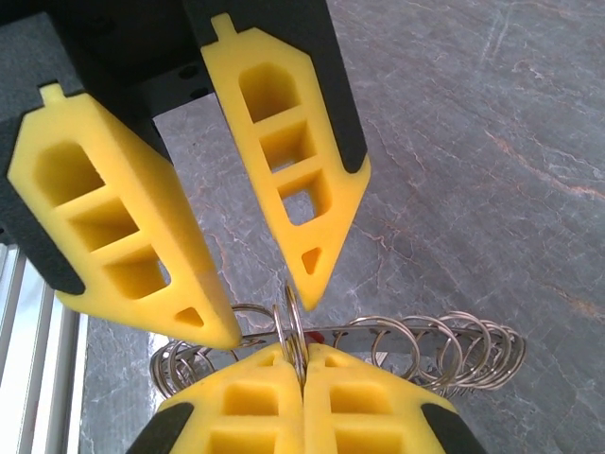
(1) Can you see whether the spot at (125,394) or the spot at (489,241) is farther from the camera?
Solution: spot at (489,241)
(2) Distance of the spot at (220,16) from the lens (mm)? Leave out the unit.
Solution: 71
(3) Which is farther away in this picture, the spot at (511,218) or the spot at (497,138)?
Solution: spot at (497,138)
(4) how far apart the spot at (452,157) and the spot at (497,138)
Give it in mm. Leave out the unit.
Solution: 53
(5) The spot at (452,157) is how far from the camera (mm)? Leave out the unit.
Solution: 351
